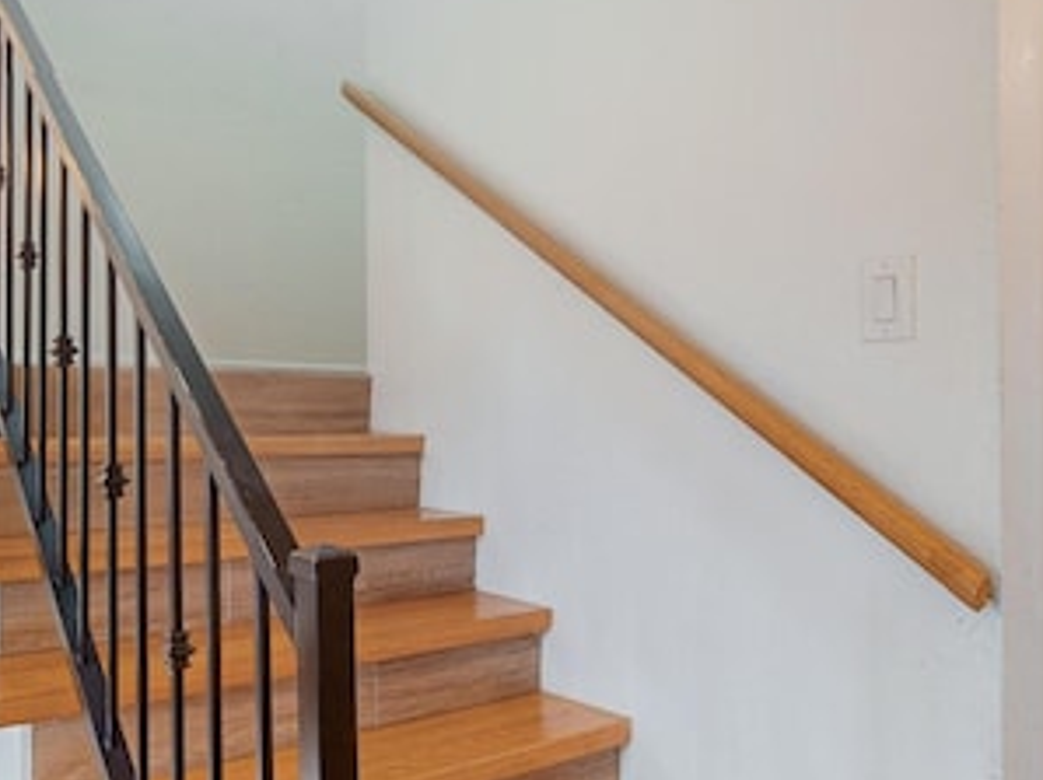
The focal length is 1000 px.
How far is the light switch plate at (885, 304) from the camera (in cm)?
152.3
